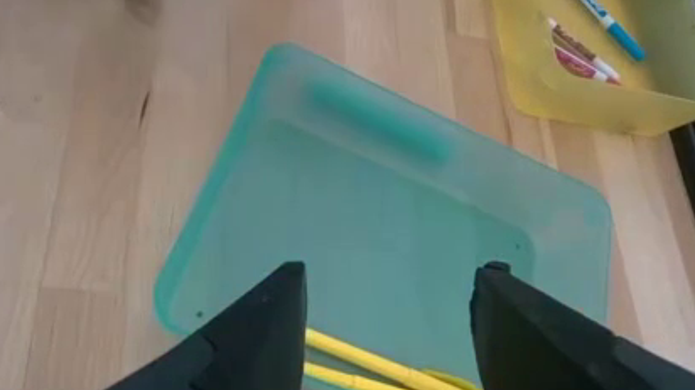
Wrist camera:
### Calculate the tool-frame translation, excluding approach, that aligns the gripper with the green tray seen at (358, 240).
right 0.2 cm, down 10.0 cm

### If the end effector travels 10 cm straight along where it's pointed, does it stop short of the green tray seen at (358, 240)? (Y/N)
Y

